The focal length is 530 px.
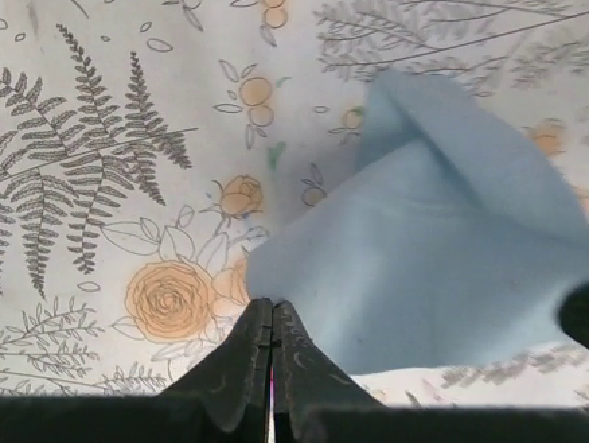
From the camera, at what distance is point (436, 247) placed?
18.4 cm

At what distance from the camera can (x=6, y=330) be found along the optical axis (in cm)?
22.5

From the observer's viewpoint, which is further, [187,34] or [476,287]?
[187,34]

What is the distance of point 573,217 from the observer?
16.3 centimetres

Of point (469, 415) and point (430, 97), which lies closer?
point (469, 415)

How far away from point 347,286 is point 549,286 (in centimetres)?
6.2

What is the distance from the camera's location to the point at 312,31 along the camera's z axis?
21.3 cm

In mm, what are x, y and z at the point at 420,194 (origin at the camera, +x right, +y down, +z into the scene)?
(46, -10, 194)

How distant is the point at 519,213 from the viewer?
6.77 inches

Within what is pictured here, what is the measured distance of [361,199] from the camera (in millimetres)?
189

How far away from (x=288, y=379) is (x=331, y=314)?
88 mm

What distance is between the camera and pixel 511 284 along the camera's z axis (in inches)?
6.41

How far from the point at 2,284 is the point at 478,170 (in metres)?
0.20

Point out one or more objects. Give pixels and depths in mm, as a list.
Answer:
- cloth [451, 252]: 180 mm

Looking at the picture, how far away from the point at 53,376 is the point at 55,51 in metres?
0.14

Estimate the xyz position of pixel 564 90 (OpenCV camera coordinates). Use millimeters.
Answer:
(119, -58, 237)

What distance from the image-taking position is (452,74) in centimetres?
22.7

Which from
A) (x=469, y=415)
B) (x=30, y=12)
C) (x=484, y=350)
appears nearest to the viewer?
(x=469, y=415)
